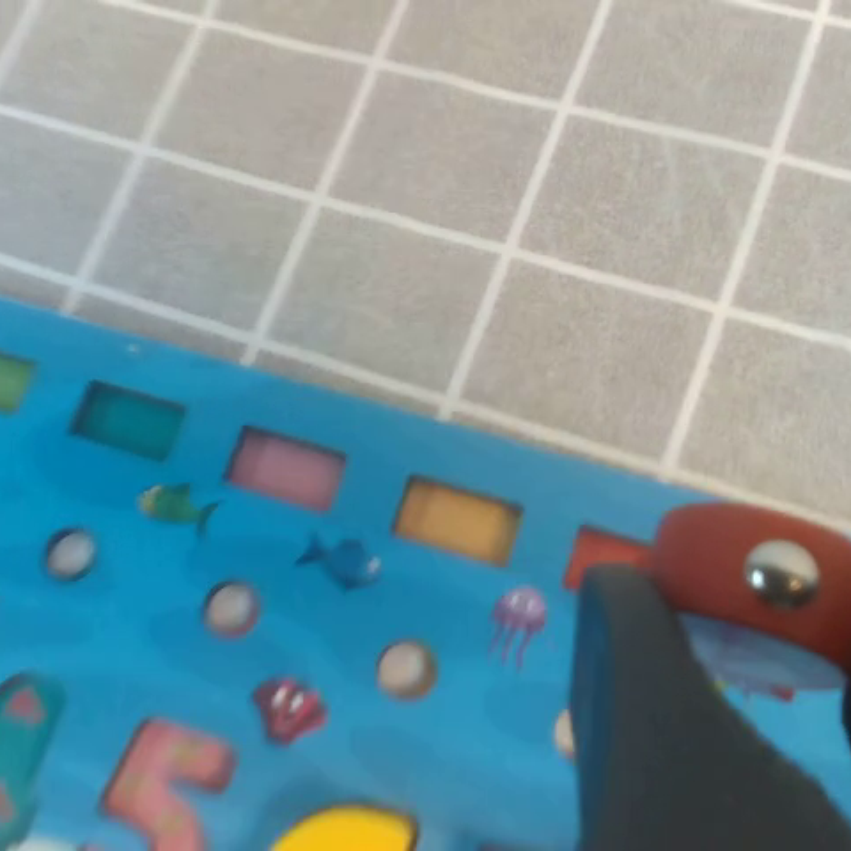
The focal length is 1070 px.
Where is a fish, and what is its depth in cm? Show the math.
Location: (353, 568)
Endpoints: (311, 543), (376, 578)
Apparent span = √((376 - 311)² + (578 - 543)²) = 74 px
True span ≈ 1.6 cm
Depth = focal length × true span / apparent span = 1070 × 1.6 / 74 = 23.1 cm
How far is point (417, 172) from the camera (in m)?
0.257
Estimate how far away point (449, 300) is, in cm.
24.5
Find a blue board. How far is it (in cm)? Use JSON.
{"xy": [114, 651], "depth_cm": 22.8}
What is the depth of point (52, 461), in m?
0.242
